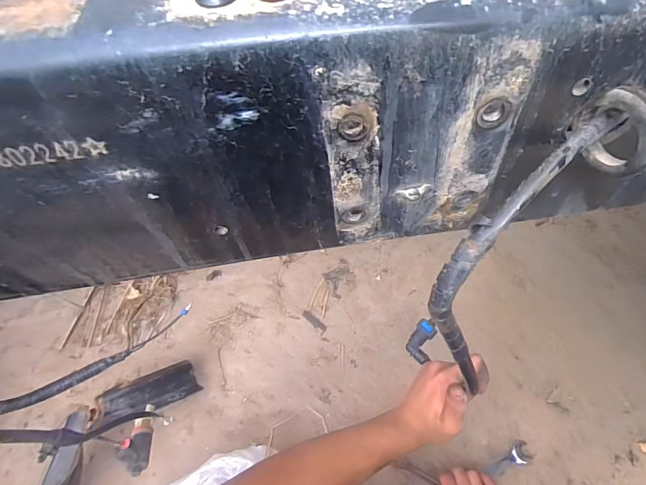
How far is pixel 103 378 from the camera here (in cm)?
82.5

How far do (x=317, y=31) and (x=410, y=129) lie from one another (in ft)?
0.226

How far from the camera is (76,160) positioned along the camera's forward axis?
20.7 centimetres

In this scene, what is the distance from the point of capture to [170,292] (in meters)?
0.947

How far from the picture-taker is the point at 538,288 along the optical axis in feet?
2.666

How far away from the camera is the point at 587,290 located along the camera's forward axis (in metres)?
0.812

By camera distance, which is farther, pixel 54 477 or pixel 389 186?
pixel 54 477

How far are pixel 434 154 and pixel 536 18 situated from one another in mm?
80

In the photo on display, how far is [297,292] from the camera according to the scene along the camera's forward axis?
2.976 ft

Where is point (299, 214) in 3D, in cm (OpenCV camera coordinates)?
(-1.4, -1.8, 25.5)

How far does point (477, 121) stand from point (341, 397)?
2.152ft

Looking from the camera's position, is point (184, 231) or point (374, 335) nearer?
point (184, 231)

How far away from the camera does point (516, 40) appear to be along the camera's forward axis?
167 millimetres

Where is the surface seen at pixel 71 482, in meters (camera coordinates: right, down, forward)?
(-0.377, 0.363, 0.640)

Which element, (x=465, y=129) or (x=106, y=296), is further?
(x=106, y=296)

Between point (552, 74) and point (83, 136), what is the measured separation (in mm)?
224

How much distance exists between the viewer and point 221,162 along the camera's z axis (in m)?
0.215

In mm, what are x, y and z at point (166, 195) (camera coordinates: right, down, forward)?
(-87, -26, 233)

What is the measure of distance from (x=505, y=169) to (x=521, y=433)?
0.623 meters

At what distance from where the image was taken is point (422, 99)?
18.9 cm

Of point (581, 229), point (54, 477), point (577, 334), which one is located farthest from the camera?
point (581, 229)

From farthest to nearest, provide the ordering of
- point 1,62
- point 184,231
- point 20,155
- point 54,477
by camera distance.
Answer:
point 54,477
point 184,231
point 20,155
point 1,62

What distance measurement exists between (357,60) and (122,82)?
0.099m
